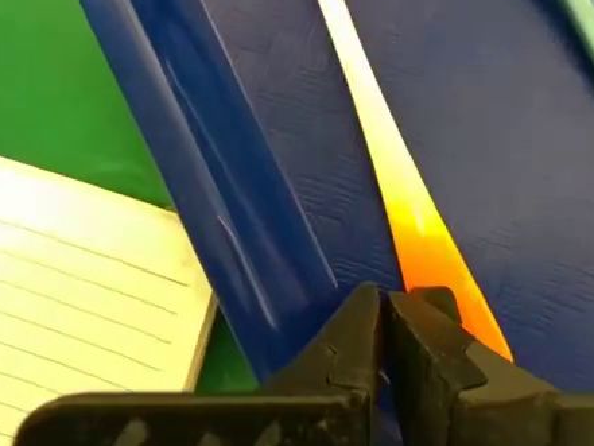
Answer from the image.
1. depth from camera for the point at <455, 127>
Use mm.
103 millimetres.
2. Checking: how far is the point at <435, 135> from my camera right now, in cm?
10.3 centimetres.
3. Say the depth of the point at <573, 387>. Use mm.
99 millimetres.
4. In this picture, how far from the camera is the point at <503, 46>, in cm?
10.2 centimetres.
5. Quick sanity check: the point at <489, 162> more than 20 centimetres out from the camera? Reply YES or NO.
NO.
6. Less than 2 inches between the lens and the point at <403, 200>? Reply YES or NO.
NO.
